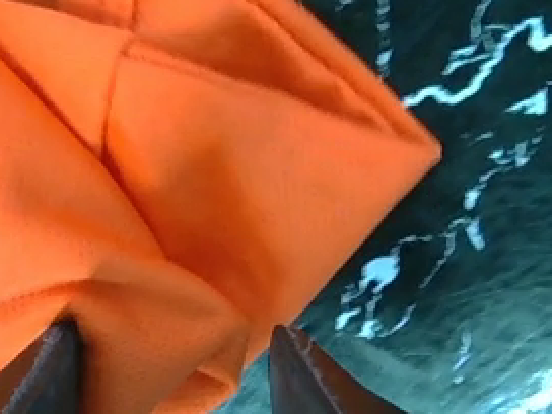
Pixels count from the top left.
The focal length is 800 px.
- depth reading for the spot at pixel (37, 94): 14.9 cm
- est. distance the spot at pixel (37, 94) to the spot at pixel (494, 72): 8.5 cm
- the spot at pixel (88, 277) / the spot at pixel (270, 139) distance: 4.2 cm
- camera depth of the spot at pixel (494, 72): 15.0 cm
- depth reading for the spot at pixel (293, 293): 15.7 cm
- the spot at pixel (88, 277) z-depth: 13.7 cm
- sensor-to-spot at pixel (270, 139) distance: 15.0 cm
- the spot at pixel (293, 293) → the spot at pixel (325, 157) length: 2.7 cm
